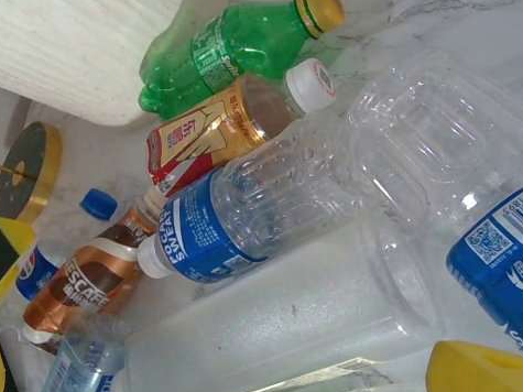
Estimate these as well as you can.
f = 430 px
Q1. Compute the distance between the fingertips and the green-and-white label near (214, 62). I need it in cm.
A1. roughly 23.4 cm

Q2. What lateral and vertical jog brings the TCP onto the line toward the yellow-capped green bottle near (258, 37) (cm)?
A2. Shift 2.7 cm right and 4.8 cm up.

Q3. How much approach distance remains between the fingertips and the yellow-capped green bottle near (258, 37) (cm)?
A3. 22.7 cm along the approach axis.

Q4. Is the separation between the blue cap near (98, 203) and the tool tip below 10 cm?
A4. no

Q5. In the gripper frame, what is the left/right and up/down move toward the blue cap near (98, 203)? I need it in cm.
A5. Go 10.6 cm left and 9.7 cm down.

